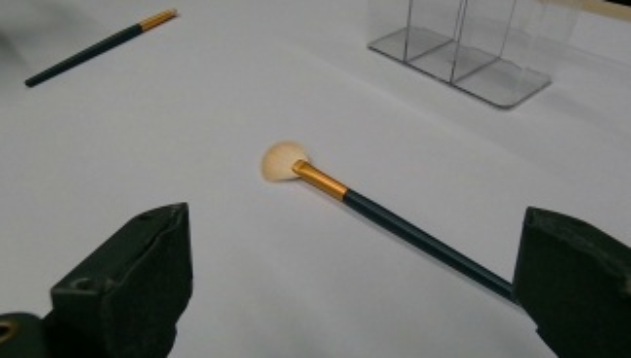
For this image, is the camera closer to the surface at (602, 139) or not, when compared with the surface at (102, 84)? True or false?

true

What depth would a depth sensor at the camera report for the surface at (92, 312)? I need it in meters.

0.061 m

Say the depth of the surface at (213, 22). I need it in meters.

0.395 m

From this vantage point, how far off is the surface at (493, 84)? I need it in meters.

0.263 m

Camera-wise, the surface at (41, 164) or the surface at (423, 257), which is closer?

the surface at (423, 257)

